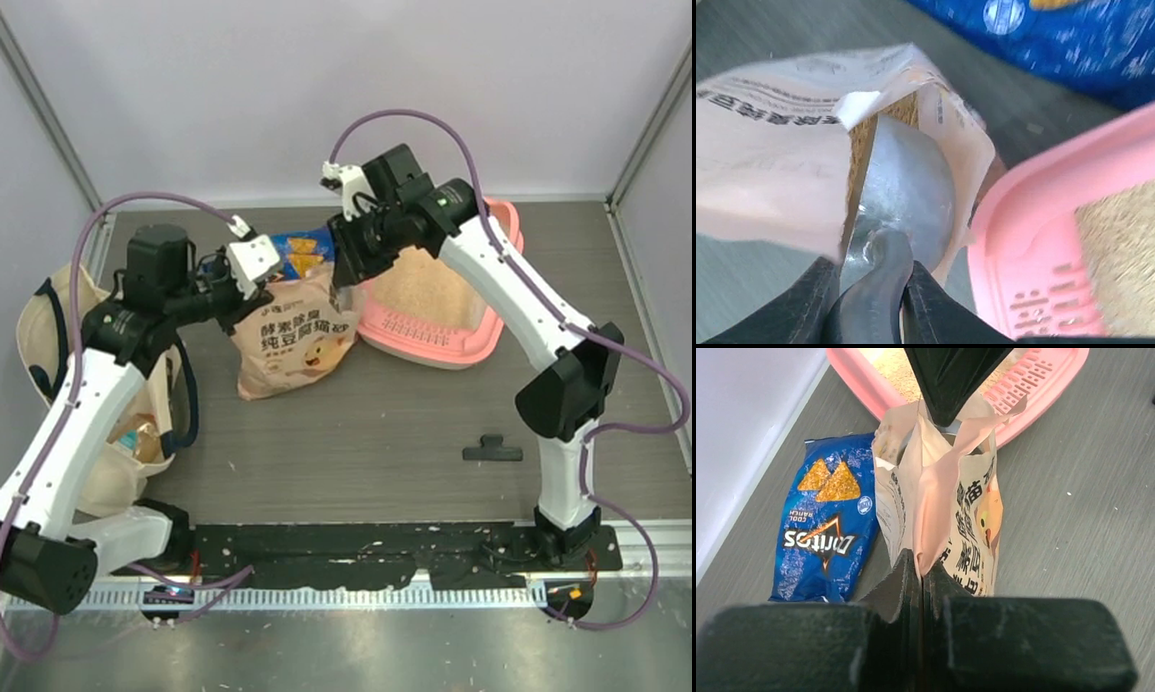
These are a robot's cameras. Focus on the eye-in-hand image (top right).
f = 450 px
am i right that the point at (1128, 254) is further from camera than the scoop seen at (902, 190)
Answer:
Yes
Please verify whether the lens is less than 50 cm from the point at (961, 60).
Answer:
Yes
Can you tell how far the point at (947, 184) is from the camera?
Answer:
The depth is 18.6 cm.
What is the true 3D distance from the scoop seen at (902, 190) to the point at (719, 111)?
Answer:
It comes to 8.9 cm.
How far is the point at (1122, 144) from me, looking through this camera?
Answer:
It's 27.8 cm away.
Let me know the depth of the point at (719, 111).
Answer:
18.8 cm or so.
